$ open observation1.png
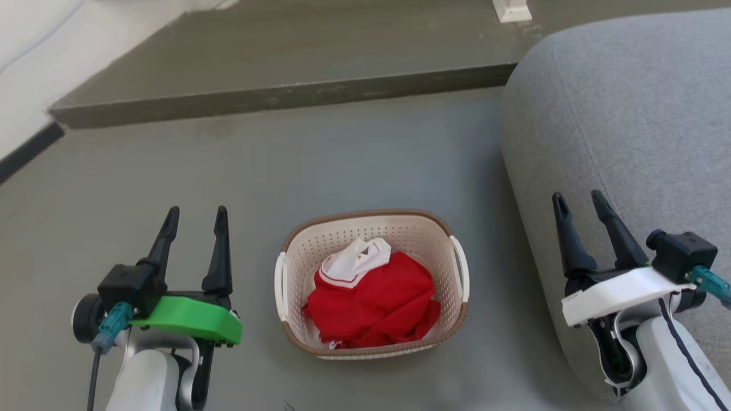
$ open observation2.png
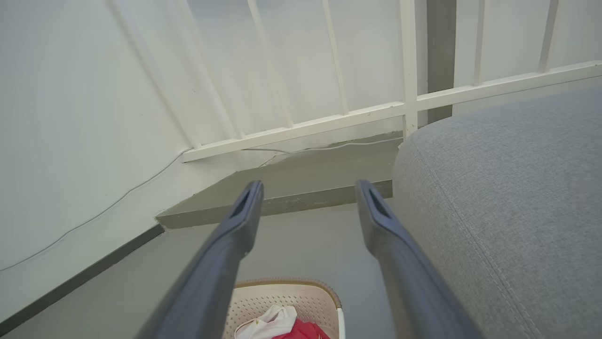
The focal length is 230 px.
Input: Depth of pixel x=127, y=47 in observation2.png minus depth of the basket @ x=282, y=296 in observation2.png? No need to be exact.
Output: 26cm
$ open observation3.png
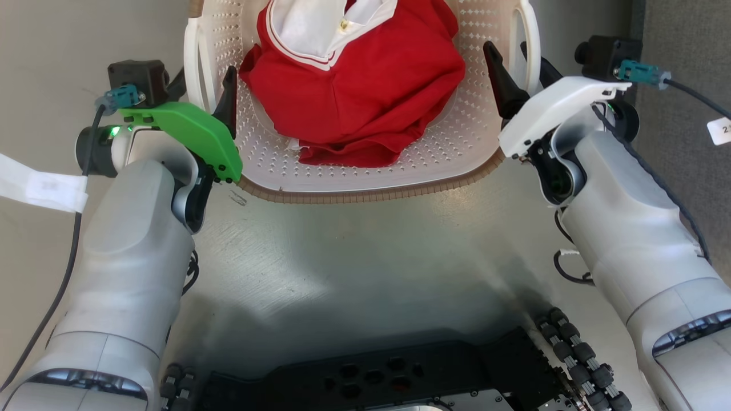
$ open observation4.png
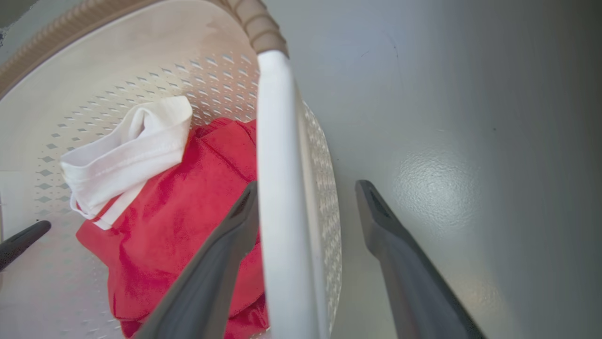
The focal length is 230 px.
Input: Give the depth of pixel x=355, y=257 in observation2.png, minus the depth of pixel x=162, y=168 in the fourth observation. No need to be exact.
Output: 42cm
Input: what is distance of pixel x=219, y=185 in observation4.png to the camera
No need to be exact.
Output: 16cm
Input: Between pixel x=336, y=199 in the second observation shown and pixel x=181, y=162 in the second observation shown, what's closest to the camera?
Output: pixel x=336, y=199 in the second observation shown
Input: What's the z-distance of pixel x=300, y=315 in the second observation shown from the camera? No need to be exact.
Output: 45cm
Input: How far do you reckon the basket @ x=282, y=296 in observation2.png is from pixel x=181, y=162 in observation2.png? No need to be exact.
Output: 69cm
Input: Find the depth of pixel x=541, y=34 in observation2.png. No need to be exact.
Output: 61cm
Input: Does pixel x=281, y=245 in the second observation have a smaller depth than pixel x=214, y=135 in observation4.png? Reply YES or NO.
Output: NO
